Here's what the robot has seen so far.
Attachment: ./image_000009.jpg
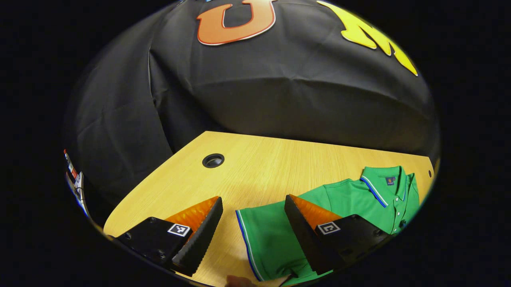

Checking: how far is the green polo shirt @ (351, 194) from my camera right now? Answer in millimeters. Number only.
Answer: 145
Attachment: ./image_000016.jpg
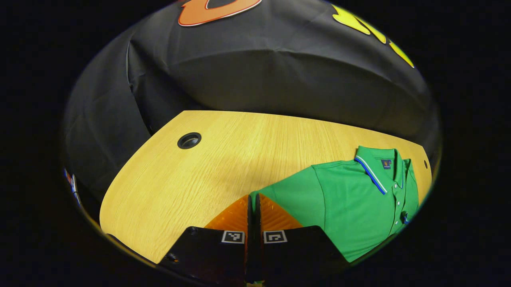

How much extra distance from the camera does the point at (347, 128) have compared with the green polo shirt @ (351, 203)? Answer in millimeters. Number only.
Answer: 115
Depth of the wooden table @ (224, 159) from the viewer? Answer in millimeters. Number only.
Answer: 184
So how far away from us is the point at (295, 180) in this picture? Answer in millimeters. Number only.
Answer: 154
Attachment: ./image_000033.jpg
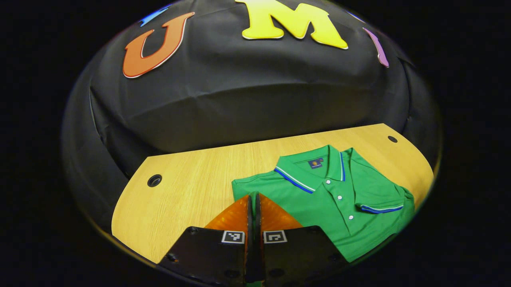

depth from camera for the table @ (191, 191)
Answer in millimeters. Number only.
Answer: 221
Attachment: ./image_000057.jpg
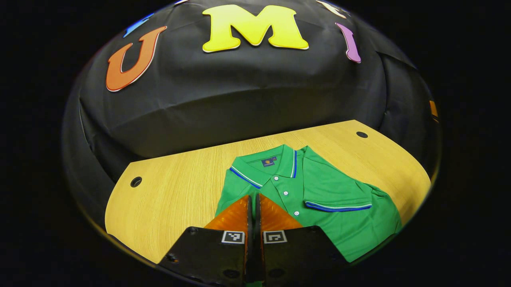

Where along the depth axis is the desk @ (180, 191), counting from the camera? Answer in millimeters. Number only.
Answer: 230
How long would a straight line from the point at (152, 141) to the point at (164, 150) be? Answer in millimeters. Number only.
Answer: 58
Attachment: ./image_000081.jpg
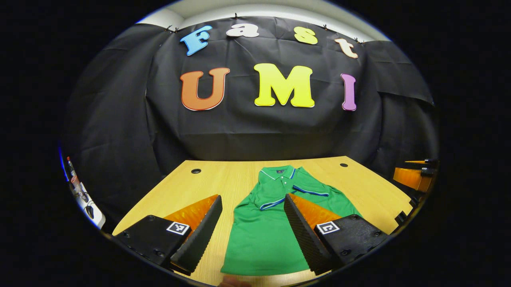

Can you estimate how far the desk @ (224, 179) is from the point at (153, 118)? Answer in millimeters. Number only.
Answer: 625
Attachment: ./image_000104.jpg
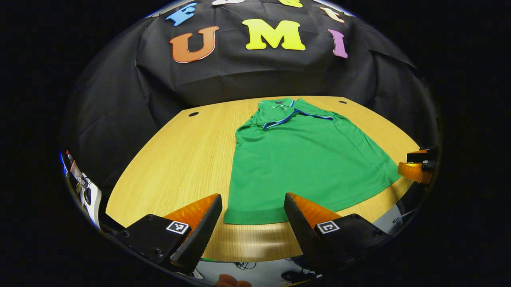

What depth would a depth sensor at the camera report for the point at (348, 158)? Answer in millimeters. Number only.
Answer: 213
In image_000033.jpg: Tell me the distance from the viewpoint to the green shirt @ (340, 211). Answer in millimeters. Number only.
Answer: 147
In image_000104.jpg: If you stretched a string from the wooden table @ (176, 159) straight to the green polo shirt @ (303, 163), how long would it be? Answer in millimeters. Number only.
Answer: 292
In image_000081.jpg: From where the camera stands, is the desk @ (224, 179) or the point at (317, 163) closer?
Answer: desk @ (224, 179)
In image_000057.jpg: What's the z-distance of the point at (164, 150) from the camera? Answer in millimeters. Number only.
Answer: 367
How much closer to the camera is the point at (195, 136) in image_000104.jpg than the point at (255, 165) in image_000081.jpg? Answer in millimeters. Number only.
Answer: 278
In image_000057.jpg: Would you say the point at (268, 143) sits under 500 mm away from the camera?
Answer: yes
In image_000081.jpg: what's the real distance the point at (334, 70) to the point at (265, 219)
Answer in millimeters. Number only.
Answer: 957
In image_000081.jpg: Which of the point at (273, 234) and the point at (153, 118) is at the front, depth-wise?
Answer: point at (273, 234)
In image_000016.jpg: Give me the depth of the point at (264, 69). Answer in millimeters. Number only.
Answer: 218
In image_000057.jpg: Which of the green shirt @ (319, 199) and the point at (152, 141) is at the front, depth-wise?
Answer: green shirt @ (319, 199)
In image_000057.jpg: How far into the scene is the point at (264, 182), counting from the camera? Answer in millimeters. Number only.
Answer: 250
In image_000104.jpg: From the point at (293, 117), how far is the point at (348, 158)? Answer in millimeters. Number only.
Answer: 231
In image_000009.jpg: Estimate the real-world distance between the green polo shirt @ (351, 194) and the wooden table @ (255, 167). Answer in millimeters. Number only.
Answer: 183
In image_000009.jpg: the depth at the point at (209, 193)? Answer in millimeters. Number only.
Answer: 183
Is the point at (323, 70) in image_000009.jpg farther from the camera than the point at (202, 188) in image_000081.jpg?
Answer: no
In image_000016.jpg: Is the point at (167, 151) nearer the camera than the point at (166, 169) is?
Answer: no
